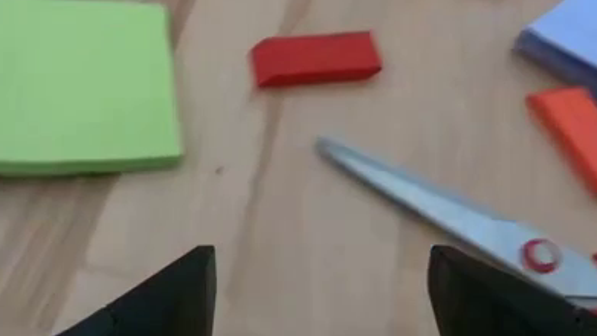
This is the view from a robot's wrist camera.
(1) Can you tell how far the surface at (130, 67) is from the camera?
Solution: 17.6cm.
(2) Can you tell how far the surface at (34, 213) is from the camera?
Solution: 15.0cm.
(3) Can you tell how far the surface at (478, 225) is from the camera?
Solution: 16.0cm.
(4) Can you tell how far the surface at (292, 249) is from the camera?
Solution: 15.4cm.
(5) Can you tell how far the surface at (472, 109) is from the camera?
Solution: 19.4cm.
(6) Can you tell how far the surface at (132, 214) is from the camera?
Solution: 15.4cm.
